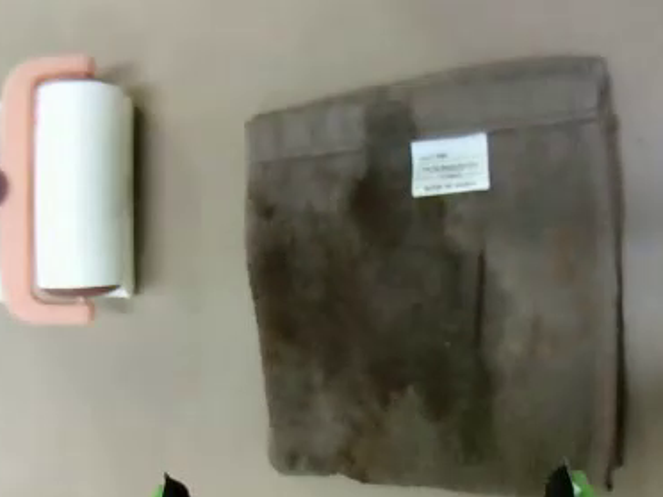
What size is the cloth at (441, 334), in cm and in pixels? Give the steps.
True size ≈ 16.8 cm
Edge pixels: (425, 76), (451, 488)
Size in the image = sqrt((451 - 425)^2 + (488 - 76)^2) = 413 px
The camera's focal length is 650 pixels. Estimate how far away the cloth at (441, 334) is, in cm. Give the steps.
Distance = focal length * true size / size in the image = 650 * 16.8 / 413 = 26.4 cm
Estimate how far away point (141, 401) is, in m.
0.343
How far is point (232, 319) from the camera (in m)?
0.311
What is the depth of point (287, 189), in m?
0.279
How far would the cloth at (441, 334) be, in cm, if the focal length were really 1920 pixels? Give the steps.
Distance = focal length * true size / size in the image = 1920 * 16.8 / 413 = 78.1 cm
